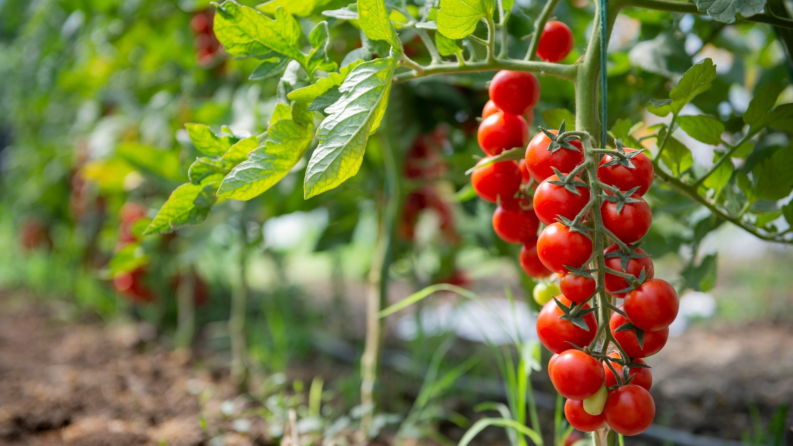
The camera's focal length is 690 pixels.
the cherry tomato near (563, 329) span across: 28 millimetres.
the green plant stalk near (377, 292) vs the cherry tomato near (563, 329) nearer: The cherry tomato.
line length the green plant stalk near (377, 292) to the cherry tomato near (563, 329): 361 millimetres.
